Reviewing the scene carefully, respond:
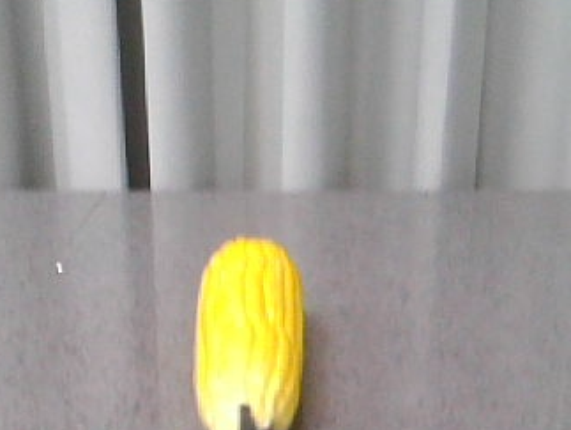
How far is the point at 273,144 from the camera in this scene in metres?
0.754

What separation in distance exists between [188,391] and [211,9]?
42.4 centimetres

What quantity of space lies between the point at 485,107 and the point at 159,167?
28.2 centimetres

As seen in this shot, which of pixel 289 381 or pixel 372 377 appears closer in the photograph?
pixel 289 381

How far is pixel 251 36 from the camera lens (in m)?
0.737

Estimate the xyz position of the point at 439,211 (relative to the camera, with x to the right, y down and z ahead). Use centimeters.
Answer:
(12.2, -0.2, 70.7)

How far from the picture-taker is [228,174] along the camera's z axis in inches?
30.57

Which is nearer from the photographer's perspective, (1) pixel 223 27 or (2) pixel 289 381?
(2) pixel 289 381

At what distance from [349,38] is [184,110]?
149 millimetres

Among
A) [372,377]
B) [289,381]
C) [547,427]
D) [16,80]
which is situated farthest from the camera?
[16,80]

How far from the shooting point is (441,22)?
2.335 ft

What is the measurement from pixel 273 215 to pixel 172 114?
0.134 m

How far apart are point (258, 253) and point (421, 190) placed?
351mm

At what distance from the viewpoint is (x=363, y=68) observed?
2.437 feet

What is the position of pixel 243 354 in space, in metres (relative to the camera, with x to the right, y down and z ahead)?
(-0.017, 0.055, 0.339)

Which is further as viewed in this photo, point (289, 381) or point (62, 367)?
point (62, 367)

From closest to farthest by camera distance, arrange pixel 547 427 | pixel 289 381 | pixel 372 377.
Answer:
pixel 289 381 → pixel 547 427 → pixel 372 377

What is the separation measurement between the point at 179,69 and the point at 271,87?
79 millimetres

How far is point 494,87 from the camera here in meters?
0.752

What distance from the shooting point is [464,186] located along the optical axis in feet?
2.506

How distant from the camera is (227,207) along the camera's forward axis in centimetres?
70.8

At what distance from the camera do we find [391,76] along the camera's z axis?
0.742m

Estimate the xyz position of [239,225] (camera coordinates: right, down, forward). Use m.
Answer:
(-0.035, 0.008, 0.663)
